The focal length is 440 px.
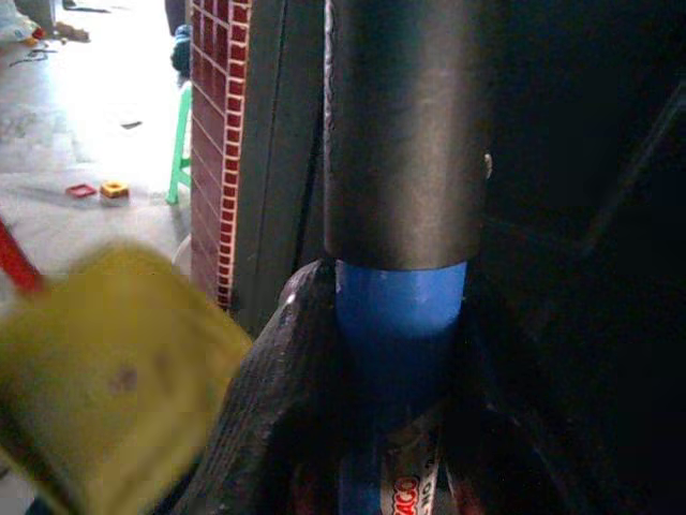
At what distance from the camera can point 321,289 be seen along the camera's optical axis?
75mm

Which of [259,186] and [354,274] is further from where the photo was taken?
[259,186]

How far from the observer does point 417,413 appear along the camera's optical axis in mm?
74

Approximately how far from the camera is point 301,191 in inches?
25.07

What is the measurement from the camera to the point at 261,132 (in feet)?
1.819

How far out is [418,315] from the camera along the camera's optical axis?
65mm

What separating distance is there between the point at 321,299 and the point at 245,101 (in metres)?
0.502

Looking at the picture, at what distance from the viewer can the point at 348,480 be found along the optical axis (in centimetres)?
8.1

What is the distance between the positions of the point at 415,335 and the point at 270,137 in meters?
0.532

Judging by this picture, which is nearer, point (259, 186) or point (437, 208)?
point (437, 208)

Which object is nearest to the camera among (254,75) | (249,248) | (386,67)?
(386,67)

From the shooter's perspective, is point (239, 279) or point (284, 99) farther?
point (239, 279)

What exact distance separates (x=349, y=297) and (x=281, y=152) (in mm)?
540

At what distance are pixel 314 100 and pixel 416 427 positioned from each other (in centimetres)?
52.4

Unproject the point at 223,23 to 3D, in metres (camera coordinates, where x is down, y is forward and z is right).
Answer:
(-0.257, 0.495, -0.138)

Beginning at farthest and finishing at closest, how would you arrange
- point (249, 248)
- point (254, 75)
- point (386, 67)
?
point (249, 248), point (254, 75), point (386, 67)

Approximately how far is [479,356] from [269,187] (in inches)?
22.56

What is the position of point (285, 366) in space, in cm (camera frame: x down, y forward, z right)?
(1.6, 6.0, -0.8)

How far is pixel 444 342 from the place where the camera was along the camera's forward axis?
0.070 metres

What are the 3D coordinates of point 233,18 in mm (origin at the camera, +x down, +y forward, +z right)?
(-251, 473, -121)

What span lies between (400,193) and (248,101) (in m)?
0.510

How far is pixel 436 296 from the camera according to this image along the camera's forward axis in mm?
65

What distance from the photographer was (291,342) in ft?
0.208
